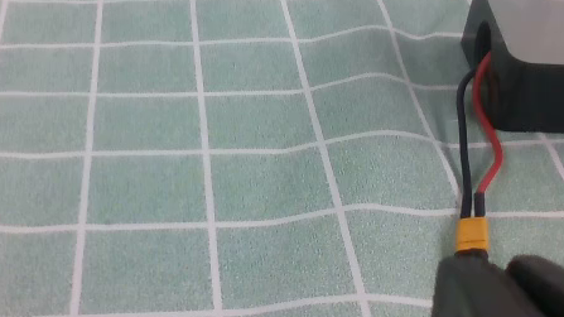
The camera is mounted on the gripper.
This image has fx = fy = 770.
Input: How wide is the connector at (x=473, y=230), so I know how far to open the claw (millimetres)?
Output: 11 millimeters
Input: How far back from the lens is the connector at (x=473, y=230) (millimetres)?
Output: 278 millimeters
